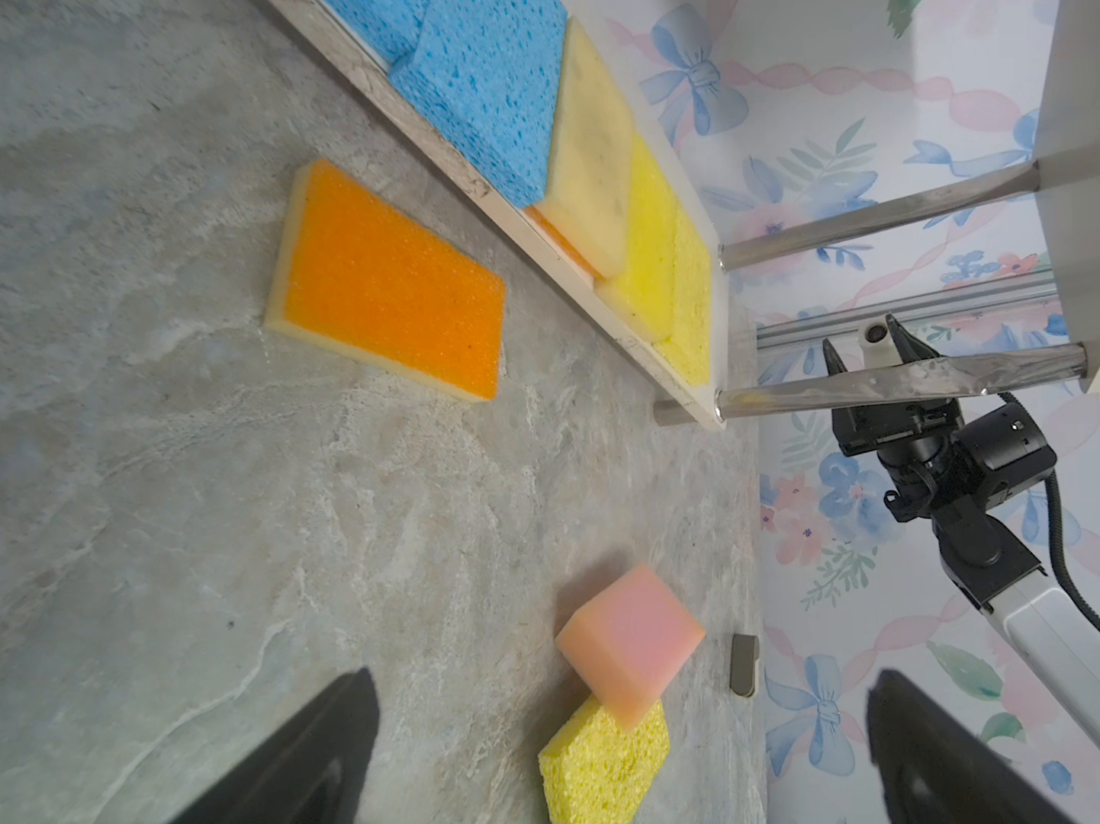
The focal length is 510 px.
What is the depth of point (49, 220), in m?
0.159
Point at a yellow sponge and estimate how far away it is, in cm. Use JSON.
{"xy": [640, 293], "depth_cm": 32.0}
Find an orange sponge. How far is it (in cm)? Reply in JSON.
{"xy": [381, 293], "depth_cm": 23.6}
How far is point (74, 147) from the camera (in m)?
0.166
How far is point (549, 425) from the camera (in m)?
0.365
